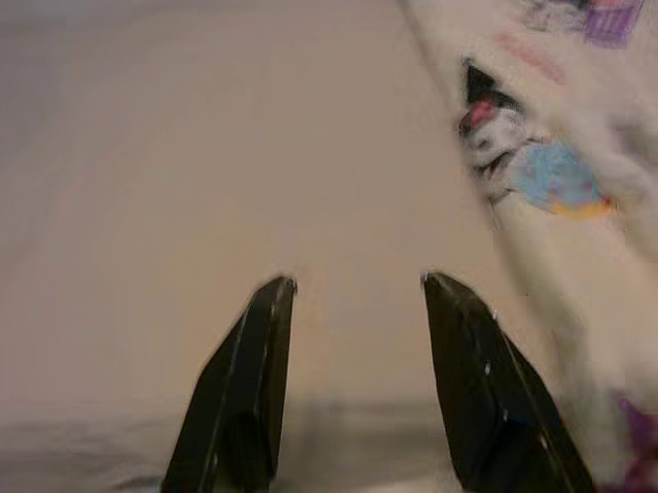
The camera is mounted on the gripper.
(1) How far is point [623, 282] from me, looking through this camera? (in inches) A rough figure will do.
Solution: It's 16 inches away.
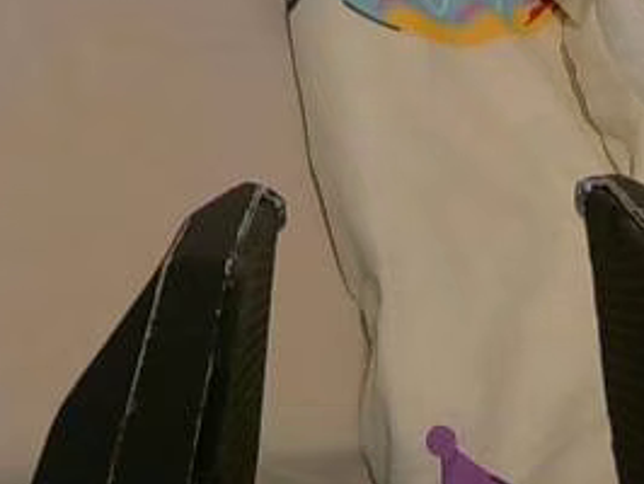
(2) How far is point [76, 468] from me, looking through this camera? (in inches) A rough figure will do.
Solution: It's 3 inches away.
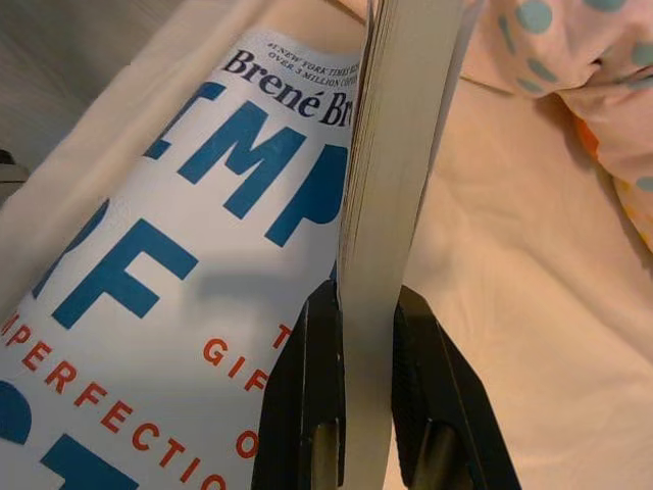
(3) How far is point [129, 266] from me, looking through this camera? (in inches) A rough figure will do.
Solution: It's 5 inches away.
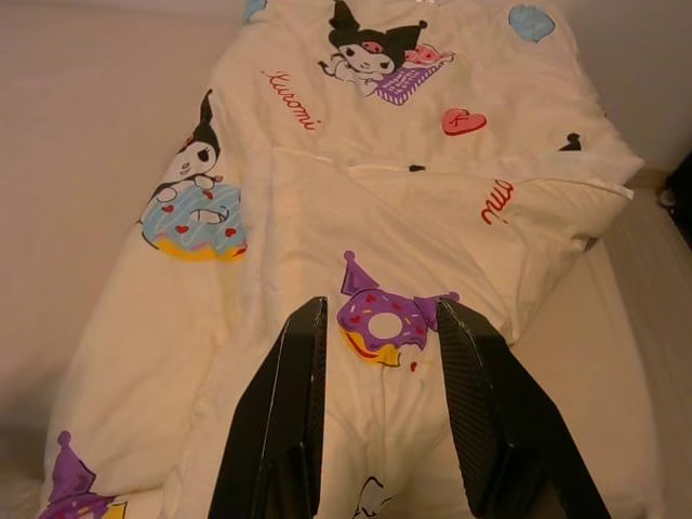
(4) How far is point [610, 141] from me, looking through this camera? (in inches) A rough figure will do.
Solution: It's 24 inches away.
